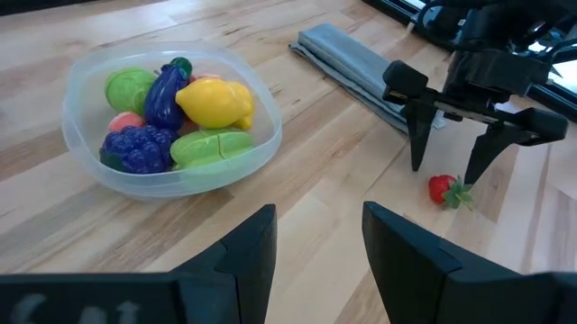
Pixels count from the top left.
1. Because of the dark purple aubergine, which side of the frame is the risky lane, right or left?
left
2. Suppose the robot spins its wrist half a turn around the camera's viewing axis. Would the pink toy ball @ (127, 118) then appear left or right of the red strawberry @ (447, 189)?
right
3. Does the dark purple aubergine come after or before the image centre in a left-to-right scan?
before
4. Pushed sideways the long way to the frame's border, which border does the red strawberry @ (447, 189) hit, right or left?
left
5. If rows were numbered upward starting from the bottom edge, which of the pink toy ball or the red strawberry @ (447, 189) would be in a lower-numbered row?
the red strawberry
